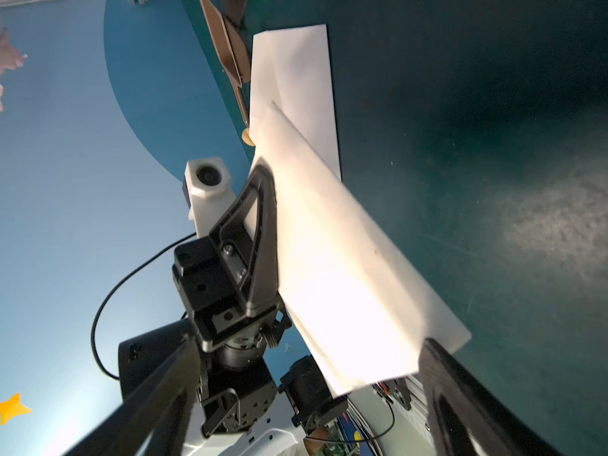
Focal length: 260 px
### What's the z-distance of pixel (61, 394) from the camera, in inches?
22.6

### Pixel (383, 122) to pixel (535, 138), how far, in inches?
3.8

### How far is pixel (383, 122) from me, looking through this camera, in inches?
7.7

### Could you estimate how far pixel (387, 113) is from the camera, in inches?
7.4

